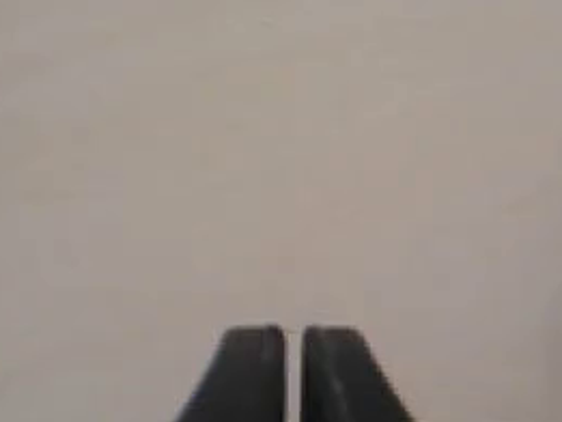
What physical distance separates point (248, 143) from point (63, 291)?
87 mm

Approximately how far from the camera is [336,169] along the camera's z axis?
382 mm

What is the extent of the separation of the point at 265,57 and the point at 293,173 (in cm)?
4.6

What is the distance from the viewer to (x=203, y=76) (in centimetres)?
39.8

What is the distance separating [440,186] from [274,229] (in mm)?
61

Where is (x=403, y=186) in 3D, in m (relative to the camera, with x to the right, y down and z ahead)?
(0.044, -0.009, 0.375)

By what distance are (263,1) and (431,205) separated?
0.333 ft

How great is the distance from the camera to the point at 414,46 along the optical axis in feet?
1.257

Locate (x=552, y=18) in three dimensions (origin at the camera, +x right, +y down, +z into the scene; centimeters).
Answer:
(9.7, -6.9, 37.4)

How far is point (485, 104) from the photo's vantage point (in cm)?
37.4

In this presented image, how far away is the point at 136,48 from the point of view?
40.6 cm

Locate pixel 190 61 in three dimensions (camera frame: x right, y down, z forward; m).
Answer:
(-0.035, -0.057, 0.401)

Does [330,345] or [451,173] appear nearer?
[330,345]

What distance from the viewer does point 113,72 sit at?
1.333 feet

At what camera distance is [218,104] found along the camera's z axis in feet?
1.297

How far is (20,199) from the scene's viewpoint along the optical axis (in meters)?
0.405

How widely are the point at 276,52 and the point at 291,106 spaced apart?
2.2 centimetres

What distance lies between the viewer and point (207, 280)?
0.385 meters

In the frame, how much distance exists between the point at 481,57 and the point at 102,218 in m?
0.152
